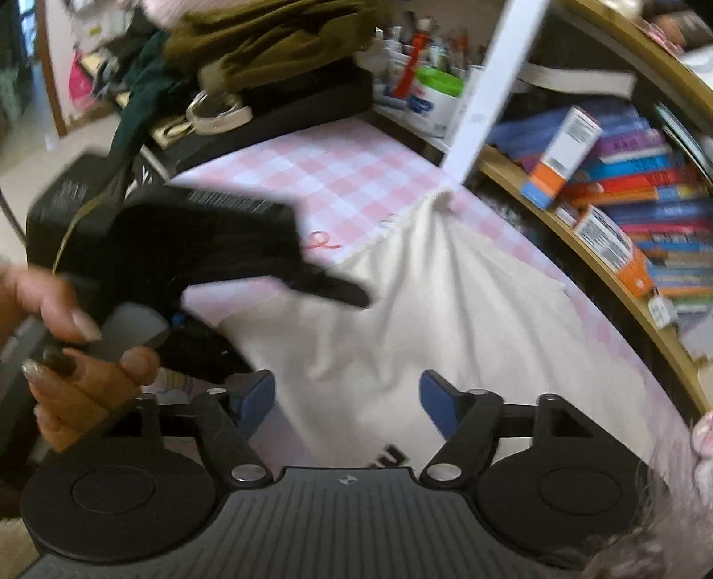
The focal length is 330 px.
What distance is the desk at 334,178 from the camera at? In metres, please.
about 0.369 m
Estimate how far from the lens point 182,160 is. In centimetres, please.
about 33.1 cm
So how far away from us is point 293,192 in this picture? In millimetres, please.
about 341 mm
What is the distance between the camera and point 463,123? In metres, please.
about 0.371 m
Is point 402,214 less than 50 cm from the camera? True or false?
true
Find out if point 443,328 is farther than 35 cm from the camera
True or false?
false
